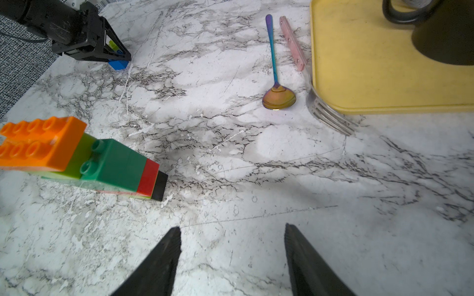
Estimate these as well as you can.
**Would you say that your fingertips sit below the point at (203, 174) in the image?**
yes

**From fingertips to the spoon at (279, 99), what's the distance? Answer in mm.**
155mm

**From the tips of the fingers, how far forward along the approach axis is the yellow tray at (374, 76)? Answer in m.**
0.143m

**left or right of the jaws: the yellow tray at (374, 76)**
right

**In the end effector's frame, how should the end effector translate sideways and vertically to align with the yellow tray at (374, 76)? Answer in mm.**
164mm to the right / 67mm up

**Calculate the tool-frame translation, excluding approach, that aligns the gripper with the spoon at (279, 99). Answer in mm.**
55mm to the right / 44mm up

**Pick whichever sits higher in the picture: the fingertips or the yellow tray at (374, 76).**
the yellow tray at (374, 76)

